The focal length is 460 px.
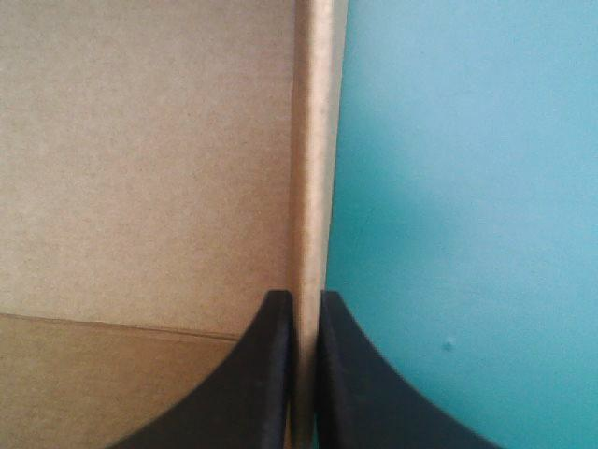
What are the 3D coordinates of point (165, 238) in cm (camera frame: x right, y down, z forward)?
(-5.3, 1.5, 18.7)

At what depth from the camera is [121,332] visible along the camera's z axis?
0.638ft

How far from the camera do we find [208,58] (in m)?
0.170

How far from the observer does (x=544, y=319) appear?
0.194 m

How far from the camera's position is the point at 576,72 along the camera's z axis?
0.177 m

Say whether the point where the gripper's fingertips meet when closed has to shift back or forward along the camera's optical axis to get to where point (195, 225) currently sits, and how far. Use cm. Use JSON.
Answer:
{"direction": "forward", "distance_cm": 6.1}

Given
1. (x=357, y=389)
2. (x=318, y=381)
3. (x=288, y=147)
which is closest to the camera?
(x=357, y=389)

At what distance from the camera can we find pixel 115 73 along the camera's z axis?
0.176m

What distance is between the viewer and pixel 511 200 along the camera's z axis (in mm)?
188

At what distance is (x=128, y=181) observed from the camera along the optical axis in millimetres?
184

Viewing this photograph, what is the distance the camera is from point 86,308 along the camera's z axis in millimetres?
198

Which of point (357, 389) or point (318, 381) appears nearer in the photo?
point (357, 389)

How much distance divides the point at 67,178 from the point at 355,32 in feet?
0.423

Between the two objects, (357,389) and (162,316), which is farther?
(162,316)

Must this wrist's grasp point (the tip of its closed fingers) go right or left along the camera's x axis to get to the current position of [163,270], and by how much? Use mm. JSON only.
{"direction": "left", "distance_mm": 57}

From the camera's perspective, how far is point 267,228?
17.9cm

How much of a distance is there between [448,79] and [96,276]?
16.4cm

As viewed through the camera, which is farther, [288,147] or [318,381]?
[288,147]

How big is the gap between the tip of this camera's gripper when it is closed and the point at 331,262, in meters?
0.078

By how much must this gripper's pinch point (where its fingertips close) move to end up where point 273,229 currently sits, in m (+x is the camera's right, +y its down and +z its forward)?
(-0.011, -0.022, 0.057)

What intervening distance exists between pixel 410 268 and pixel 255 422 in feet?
0.466

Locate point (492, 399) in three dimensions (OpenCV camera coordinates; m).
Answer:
(0.084, 0.085, 0.202)

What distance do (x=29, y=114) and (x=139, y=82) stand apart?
0.049 meters

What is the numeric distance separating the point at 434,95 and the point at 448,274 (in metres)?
0.074

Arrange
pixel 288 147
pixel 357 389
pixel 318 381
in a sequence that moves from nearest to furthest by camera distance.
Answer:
pixel 357 389 → pixel 318 381 → pixel 288 147

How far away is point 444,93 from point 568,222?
72 mm

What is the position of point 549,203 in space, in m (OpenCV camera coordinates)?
(0.101, 0.000, 0.186)
